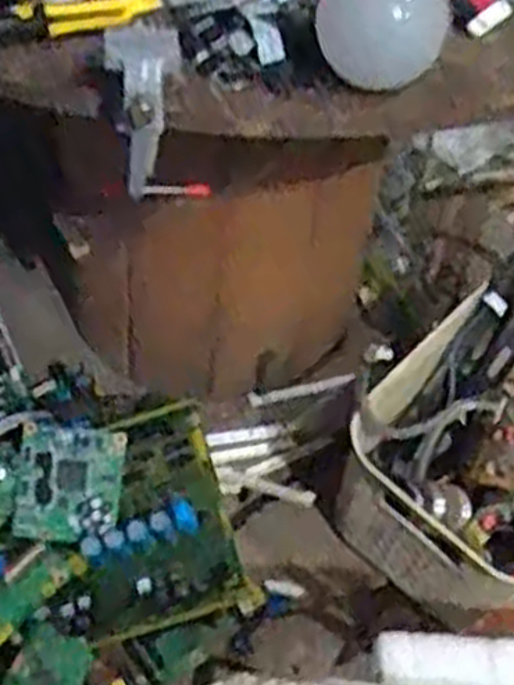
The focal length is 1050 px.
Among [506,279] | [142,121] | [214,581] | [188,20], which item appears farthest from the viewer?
[506,279]

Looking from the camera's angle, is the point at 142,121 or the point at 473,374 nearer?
the point at 142,121

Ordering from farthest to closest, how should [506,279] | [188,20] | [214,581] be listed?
[506,279], [214,581], [188,20]

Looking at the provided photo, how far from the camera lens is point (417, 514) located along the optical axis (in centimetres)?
79.7

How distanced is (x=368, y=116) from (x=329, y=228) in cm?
35.8

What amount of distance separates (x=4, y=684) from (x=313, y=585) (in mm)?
264

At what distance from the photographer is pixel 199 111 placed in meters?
0.533

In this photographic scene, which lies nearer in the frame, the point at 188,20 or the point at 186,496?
the point at 188,20

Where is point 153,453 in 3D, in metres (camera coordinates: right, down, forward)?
(-0.087, 0.095, 0.883)

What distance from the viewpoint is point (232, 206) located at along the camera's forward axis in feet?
2.845

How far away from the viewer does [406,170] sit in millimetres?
1185

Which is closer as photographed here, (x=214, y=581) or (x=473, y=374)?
(x=214, y=581)

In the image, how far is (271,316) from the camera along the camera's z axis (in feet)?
3.109

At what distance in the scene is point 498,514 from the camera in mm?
812

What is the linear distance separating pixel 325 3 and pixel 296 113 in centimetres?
5.5

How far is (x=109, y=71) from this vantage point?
505mm

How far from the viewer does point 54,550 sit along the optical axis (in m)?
0.839

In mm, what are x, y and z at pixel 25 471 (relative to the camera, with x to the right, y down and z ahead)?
(-188, 106, 849)

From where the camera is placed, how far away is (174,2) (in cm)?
58.0

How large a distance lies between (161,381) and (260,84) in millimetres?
480

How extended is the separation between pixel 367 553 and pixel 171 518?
16.8cm

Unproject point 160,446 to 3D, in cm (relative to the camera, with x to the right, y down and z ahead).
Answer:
(-8.2, 8.9, 88.7)

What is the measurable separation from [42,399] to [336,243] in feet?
0.990
